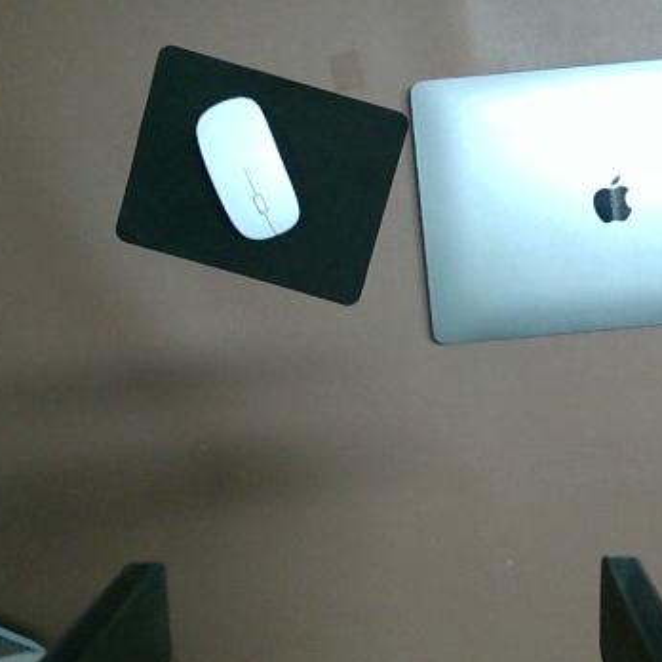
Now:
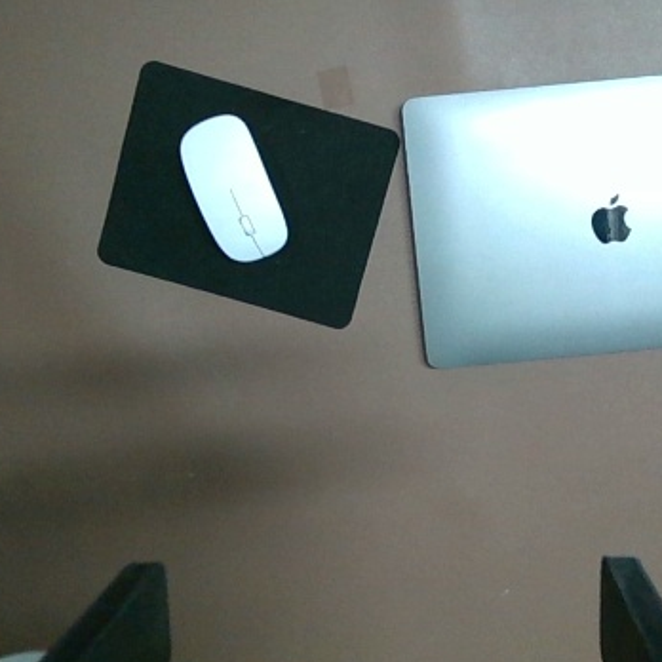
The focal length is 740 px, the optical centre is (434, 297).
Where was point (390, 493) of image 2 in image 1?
[398, 466]
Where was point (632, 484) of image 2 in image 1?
[633, 458]
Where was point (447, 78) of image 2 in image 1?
[454, 63]
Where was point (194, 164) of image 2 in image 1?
[210, 145]
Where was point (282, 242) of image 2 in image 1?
[294, 221]
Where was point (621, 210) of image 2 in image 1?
[622, 190]
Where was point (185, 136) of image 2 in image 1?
[201, 118]
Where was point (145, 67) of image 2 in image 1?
[163, 51]
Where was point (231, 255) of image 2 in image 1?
[244, 233]
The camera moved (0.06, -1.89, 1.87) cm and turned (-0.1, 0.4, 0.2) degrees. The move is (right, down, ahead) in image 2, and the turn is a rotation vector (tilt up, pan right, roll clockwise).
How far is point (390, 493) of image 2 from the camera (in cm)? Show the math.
In image 1: (398, 466)
Lens distortion: small
Without the rotation = (398, 466) rotated by (0.1, -0.4, -0.2) degrees = (393, 465)
Parallax in y = 465 - 493 = -28 px
Pixels from centre = 465 - 297 = 168 px
Depth = (focal length · move down - pixels from centre · move ahead) / parallax = (740 · (-1.89) - 168 · 1.87) / (-28) = (-1398.6 - 314.16) / (-28) = -1712.76 / (-28) = 61.2 cm
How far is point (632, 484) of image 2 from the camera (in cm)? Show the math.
In image 1: (633, 458)
Lens distortion: small
Without the rotation = (633, 458) rotated by (0.1, -0.4, -0.2) degrees = (628, 456)
Parallax in y = 456 - 484 = -28 px
Pixels from centre = 456 - 297 = 159 px
Depth = (focal length · move down - pixels from centre · move ahead) / parallax = (740 · (-1.89) - 159 · 1.87) / (-28) = (-1398.6 - 297.33) / (-28) = -1695.93 / (-28) = 60.6 cm
